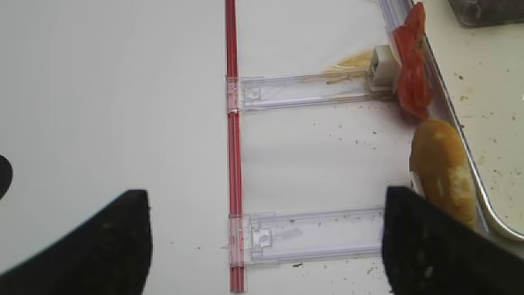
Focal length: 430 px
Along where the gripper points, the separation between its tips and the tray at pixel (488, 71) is 28.9 centimeters.
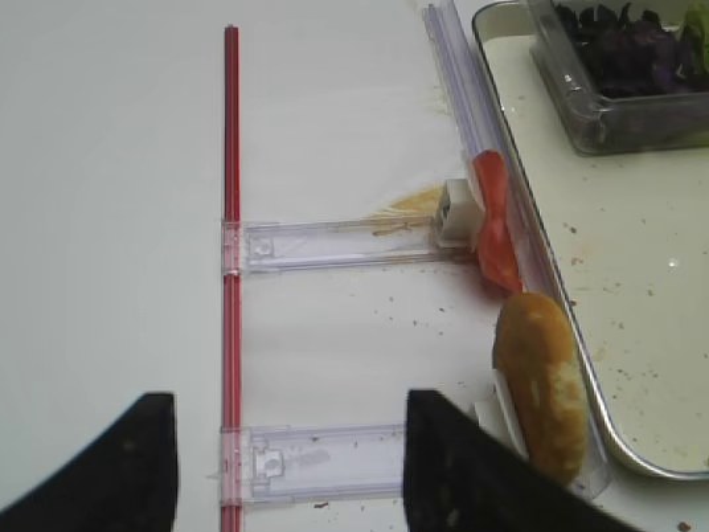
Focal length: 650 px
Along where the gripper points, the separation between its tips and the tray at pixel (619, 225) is 28.6 centimeters.
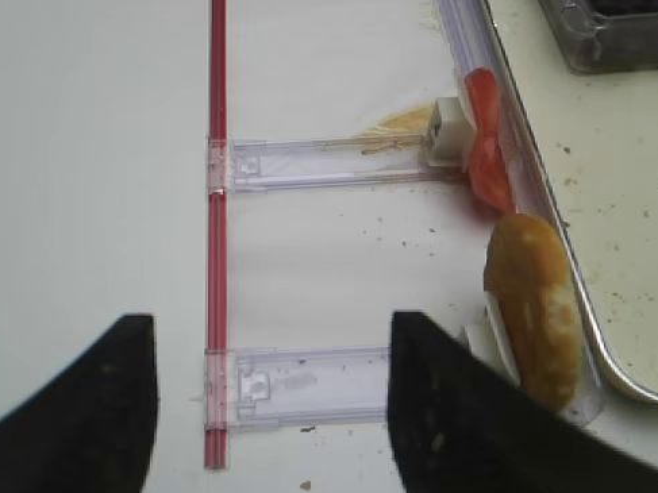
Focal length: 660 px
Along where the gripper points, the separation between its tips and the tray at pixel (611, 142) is 28.7 centimeters.
